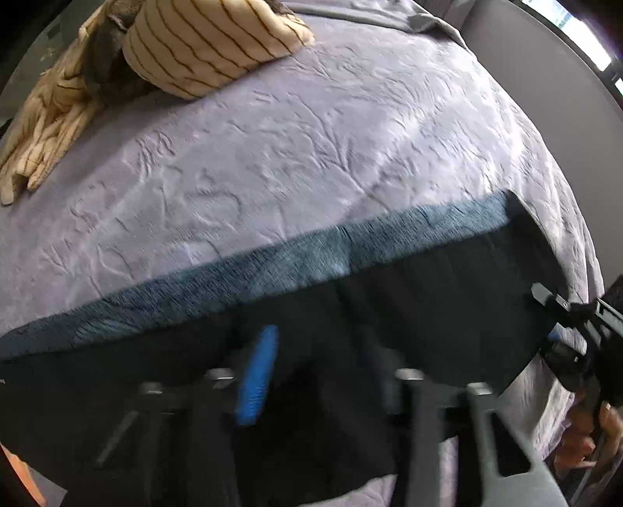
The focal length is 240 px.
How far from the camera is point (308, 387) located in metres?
0.15

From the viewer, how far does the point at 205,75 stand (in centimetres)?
18.3

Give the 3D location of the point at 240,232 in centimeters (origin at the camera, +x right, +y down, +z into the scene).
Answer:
(-5.3, -2.4, 17.2)

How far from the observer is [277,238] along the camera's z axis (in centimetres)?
17.6

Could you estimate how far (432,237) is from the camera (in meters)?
0.19

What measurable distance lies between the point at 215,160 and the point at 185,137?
5.8 cm

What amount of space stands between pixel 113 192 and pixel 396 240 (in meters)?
0.27

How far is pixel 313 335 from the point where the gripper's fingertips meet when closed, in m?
0.04

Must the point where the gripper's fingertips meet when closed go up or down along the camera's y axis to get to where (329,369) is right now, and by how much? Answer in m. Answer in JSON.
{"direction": "down", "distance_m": 0.037}

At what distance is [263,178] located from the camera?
0.584ft

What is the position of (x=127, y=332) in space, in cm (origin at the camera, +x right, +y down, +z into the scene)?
(-15.3, 5.6, 15.0)

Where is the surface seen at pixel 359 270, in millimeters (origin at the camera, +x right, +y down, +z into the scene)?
(36, 3, 181)

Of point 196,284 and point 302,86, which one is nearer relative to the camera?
point 196,284

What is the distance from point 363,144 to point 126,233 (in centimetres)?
22.0

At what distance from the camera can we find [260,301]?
16.9 cm

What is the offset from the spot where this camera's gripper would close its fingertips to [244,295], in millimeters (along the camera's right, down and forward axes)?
(-48, -13, 37)

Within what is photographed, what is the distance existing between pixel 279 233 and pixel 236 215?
35 millimetres

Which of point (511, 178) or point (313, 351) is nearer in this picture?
point (313, 351)

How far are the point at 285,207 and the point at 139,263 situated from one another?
0.13m

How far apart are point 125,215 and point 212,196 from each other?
0.299 feet

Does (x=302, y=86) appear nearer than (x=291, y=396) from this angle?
No

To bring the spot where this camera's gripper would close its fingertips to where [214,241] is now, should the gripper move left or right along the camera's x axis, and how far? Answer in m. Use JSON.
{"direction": "left", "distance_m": 0.072}

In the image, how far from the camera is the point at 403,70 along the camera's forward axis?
0.814 ft

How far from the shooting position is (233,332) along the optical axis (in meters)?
0.16

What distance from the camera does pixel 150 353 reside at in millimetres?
149
